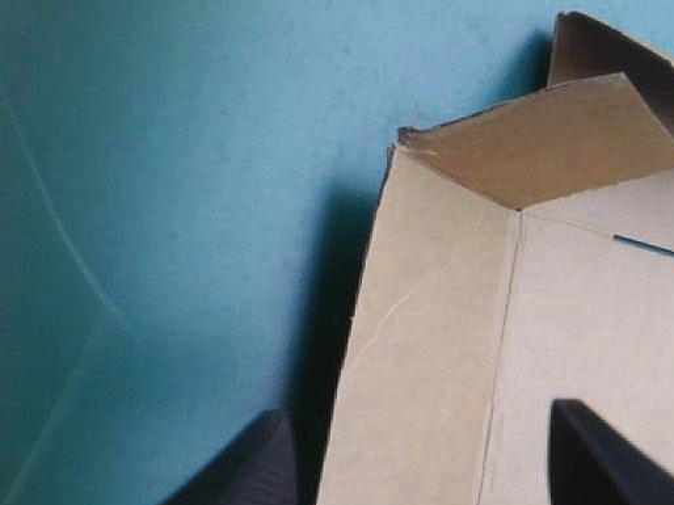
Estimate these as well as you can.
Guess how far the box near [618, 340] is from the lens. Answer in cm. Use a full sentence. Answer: The distance from the camera to the box near [618, 340] is 36.4 cm.
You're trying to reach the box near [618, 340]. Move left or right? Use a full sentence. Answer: Horizontally, the box near [618, 340] is offset from the gripper to the right.
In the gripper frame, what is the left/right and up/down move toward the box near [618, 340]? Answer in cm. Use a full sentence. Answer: To line the gripper up with the box near [618, 340] in its own frame, it should move 11.5 cm right and 8.7 cm down.
